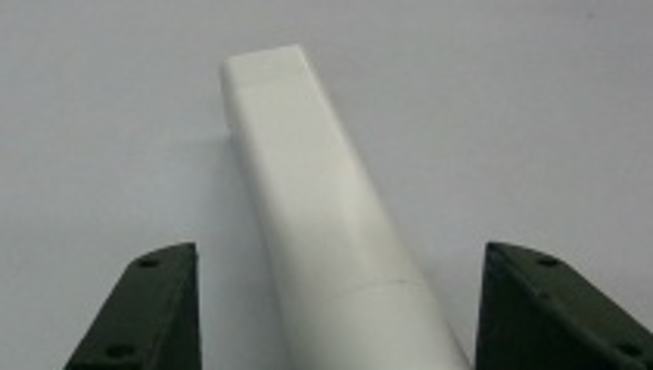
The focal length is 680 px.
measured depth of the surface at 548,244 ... 136mm
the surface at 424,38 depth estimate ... 188mm
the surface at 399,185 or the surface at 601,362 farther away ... the surface at 399,185
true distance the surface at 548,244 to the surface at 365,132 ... 49mm
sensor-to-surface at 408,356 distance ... 91mm
